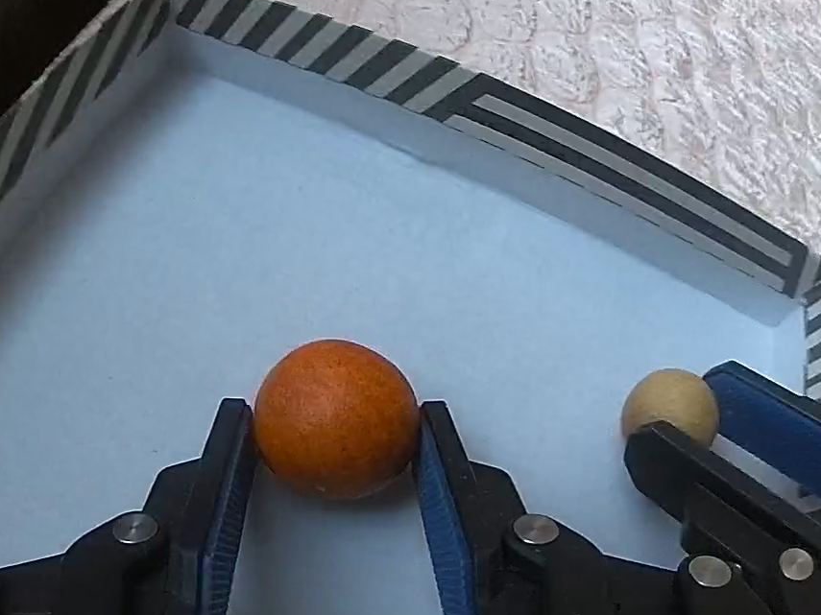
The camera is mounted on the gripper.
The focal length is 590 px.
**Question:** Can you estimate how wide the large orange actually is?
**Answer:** about 3.1 cm

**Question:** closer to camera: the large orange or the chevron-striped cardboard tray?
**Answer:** the large orange

